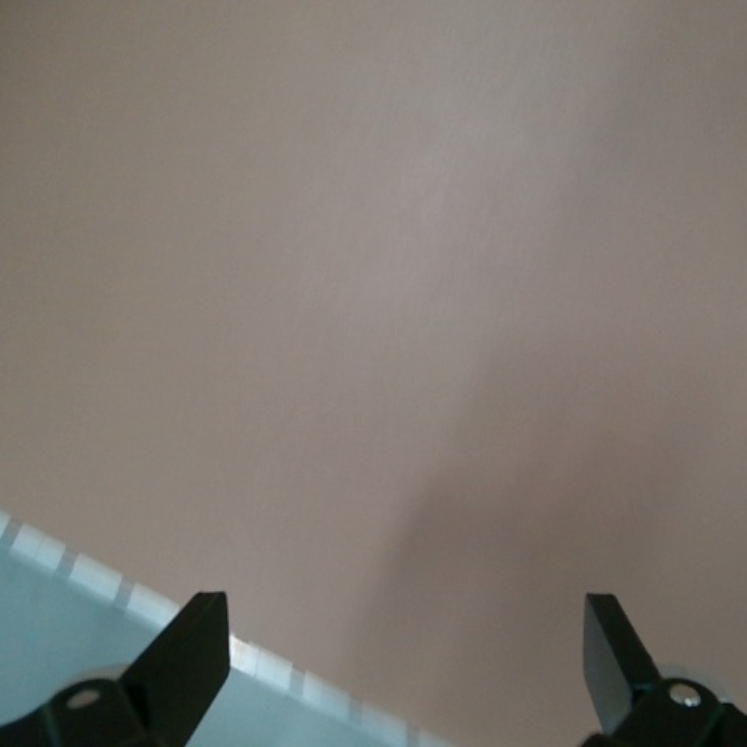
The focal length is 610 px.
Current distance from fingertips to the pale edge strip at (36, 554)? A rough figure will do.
12 in
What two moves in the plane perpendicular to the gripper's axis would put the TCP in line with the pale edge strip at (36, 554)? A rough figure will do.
9 in left and 2 in down
